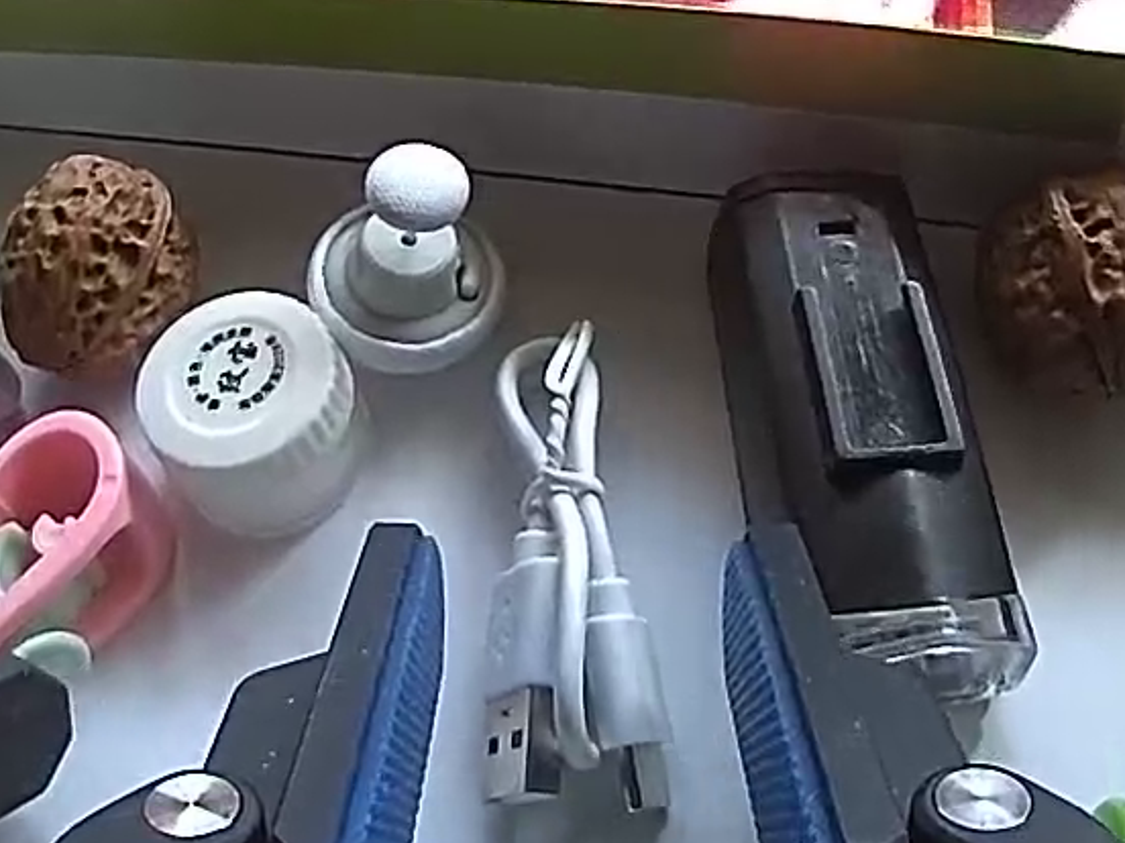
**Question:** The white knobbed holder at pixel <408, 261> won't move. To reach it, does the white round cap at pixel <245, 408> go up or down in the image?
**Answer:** up

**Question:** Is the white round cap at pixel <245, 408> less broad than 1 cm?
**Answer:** no

